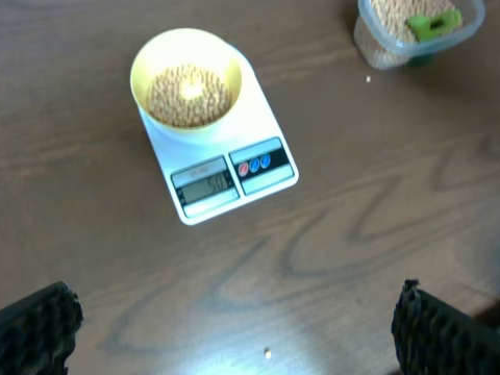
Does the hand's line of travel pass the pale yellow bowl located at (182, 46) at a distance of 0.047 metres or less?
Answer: Nope
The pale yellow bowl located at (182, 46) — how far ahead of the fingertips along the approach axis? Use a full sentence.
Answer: The remaining forward travel before the fingers are even with the pale yellow bowl located at (182, 46) is 0.341 metres.
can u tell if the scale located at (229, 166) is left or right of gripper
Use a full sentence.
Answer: In this image, the scale located at (229, 166) sits on the gripper's left.
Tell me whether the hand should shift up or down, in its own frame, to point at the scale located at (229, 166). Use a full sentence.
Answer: To aim directly at the scale located at (229, 166), the end effector must shift, in its own frame, down.
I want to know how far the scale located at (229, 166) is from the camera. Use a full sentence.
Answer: Seen from the camera, the scale located at (229, 166) lies at a depth of 0.403 metres.
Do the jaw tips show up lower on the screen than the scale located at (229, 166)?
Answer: Yep.
